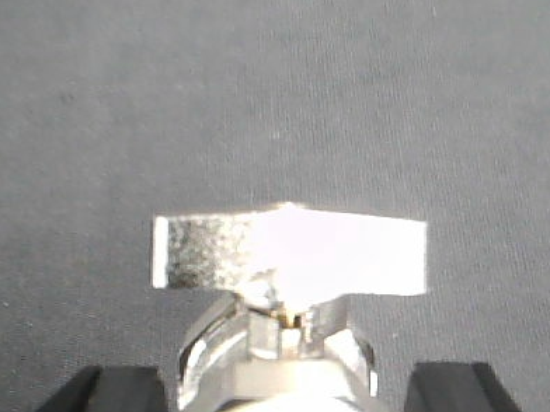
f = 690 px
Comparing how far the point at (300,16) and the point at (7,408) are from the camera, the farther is the point at (300,16).
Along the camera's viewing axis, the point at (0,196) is 38 centimetres out.
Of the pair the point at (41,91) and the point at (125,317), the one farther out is the point at (41,91).
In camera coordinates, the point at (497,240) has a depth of 37 centimetres.
